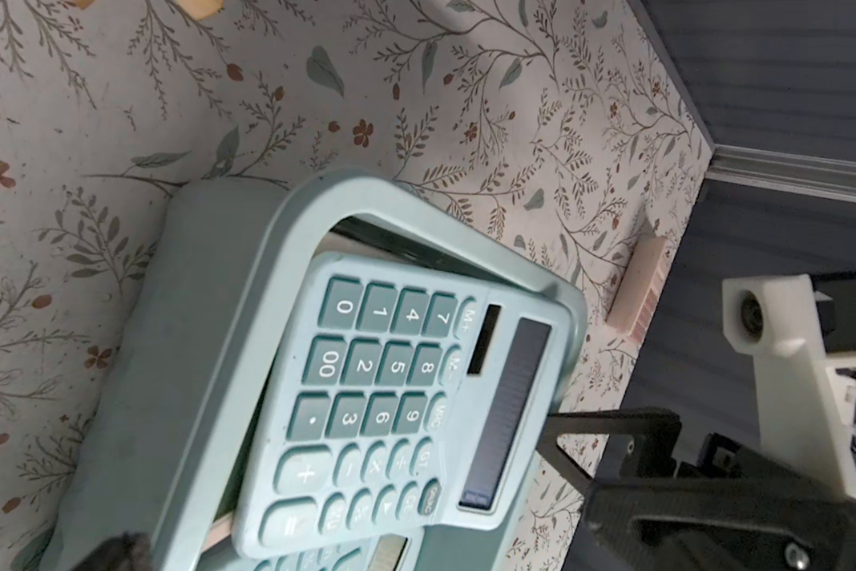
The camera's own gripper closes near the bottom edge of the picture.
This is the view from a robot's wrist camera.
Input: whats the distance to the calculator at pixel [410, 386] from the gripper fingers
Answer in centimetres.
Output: About 14.6 centimeters
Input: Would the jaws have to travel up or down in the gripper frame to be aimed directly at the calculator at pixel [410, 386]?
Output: Down
